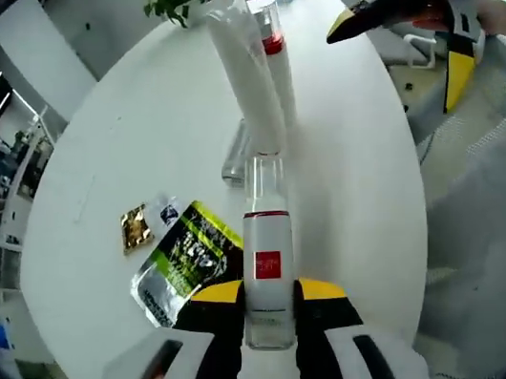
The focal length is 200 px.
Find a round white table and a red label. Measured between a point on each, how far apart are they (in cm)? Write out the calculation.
Round white table: at (147, 141), depth ≈ 32.5 cm
Red label: at (267, 263), depth ≈ 10.1 cm
Offset across the image ≈ 24.0 cm
Depth offset = 32.5 - 10.1 = 22.4 cm
Total distance = √(offset across the image² + depth offset²) = √(24.0² + 22.4²) = 32.8 cm
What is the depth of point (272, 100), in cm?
15.3
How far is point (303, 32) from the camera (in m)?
0.385
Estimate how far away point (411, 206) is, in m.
0.178
